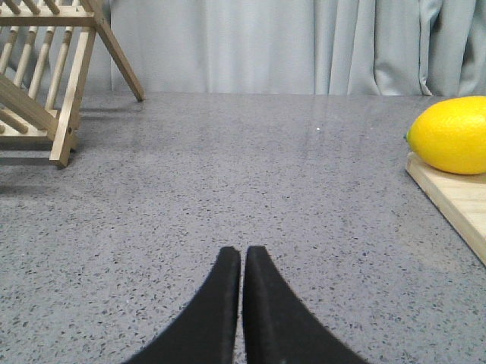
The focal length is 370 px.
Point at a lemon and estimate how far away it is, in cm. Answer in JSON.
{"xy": [448, 136], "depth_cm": 30.6}
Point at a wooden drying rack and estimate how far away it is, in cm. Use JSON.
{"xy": [26, 120], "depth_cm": 35.2}
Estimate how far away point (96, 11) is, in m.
0.44
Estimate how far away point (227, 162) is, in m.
0.40
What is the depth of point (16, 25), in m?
0.44
